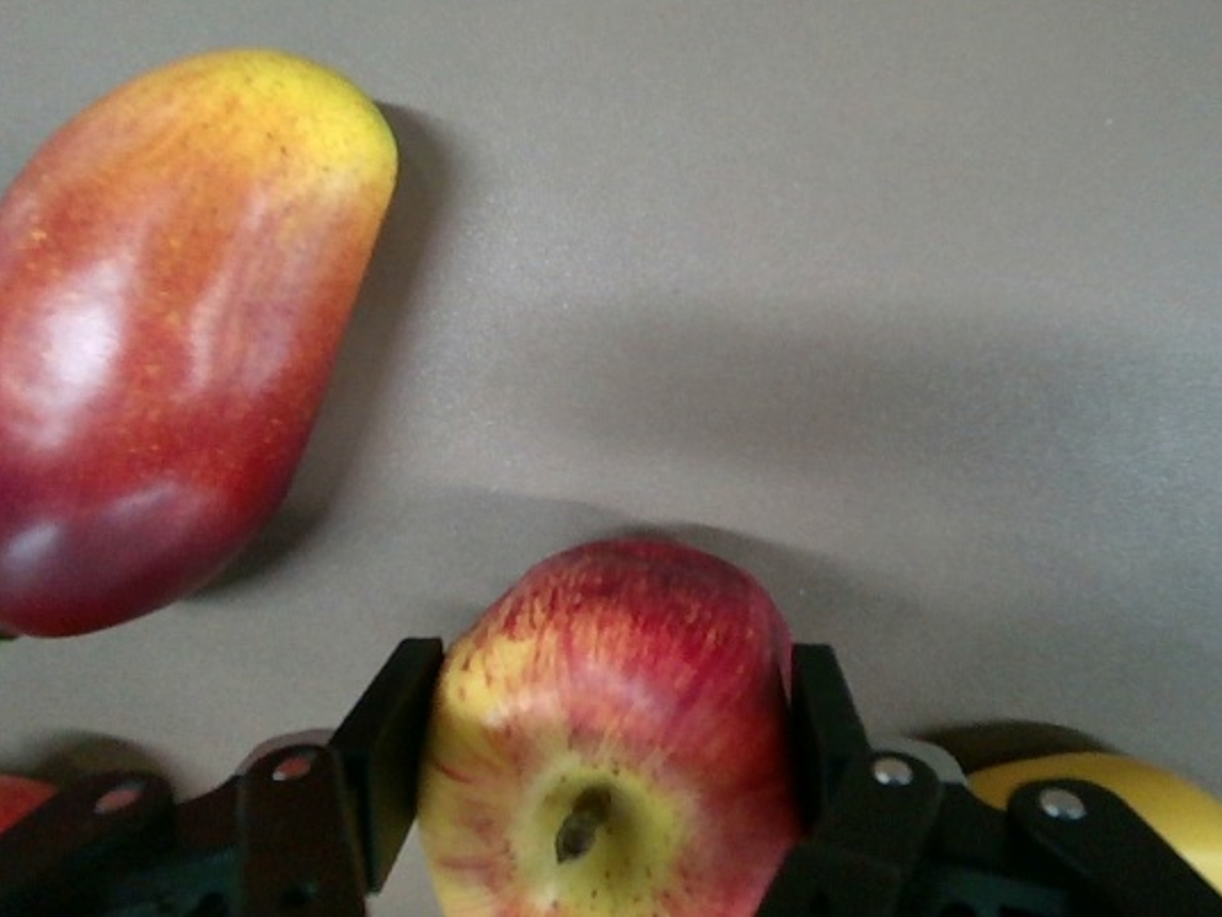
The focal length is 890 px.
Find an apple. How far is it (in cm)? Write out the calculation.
Position in the image: (605, 763)
Endpoints: (429, 727), (787, 727)
Apparent size = 787 - 429 = 358 px
Real size ≈ 5.5 cm
Depth = focal length * real size / apparent size = 890 * 5.5 / 358 = 13.7 cm
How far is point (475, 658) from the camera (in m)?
0.138
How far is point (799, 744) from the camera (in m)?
0.139
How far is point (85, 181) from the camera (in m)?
0.144
